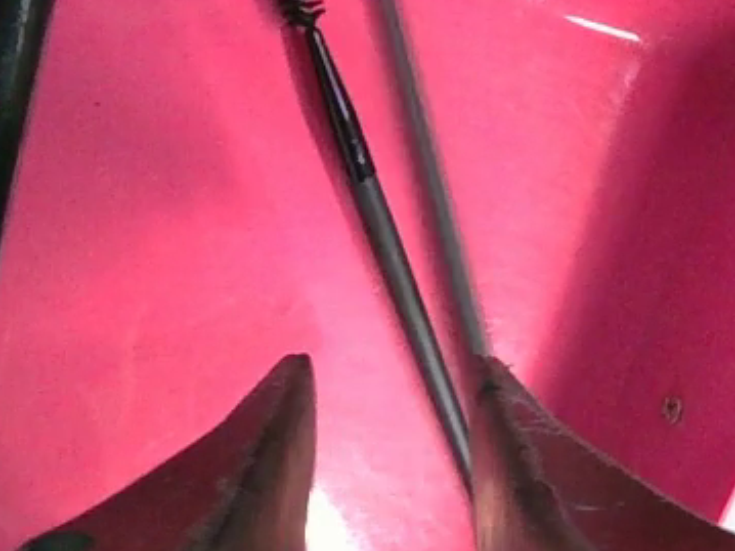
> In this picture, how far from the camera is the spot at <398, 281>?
17.7 cm.
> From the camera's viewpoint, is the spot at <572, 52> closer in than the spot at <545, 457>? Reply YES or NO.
NO.
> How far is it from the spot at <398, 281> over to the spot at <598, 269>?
4.6 cm.
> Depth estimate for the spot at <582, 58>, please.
17.2 cm.
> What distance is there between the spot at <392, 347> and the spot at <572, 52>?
7.0 cm.
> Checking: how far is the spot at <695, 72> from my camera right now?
17.6 cm.
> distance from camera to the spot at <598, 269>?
19.0 cm.
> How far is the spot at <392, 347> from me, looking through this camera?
18.6 cm.
